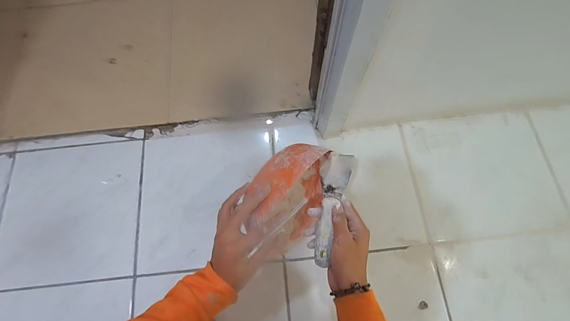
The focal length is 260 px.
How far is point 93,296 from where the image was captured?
517 mm

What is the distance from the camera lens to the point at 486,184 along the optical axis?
563 mm

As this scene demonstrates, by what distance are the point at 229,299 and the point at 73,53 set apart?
0.785 meters

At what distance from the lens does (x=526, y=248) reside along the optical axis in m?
0.515

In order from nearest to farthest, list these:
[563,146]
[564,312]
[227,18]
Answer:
[564,312], [563,146], [227,18]

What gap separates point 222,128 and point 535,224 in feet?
2.283

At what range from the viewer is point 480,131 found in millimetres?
587

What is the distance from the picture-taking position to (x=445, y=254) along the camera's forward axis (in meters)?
0.521

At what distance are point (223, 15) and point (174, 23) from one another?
0.455ft

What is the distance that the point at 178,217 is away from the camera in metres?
0.549

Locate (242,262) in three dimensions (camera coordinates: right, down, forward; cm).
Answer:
(-5.9, 14.2, 36.2)

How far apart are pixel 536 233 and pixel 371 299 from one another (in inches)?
17.14

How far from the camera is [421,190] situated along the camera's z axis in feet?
1.858

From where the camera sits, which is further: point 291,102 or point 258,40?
point 258,40

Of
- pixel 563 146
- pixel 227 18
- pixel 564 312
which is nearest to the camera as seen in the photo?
pixel 564 312

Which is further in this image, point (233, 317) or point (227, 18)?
point (227, 18)

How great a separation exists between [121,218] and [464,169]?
74.9cm

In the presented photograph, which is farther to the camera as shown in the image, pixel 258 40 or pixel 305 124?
pixel 258 40

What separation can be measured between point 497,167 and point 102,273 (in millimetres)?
854

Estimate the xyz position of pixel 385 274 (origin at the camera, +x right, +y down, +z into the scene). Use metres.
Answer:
(0.200, 0.227, 0.521)

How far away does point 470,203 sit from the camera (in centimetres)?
55.3

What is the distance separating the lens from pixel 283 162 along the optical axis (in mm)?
400

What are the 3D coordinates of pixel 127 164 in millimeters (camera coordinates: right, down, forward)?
(-358, 10, 593)
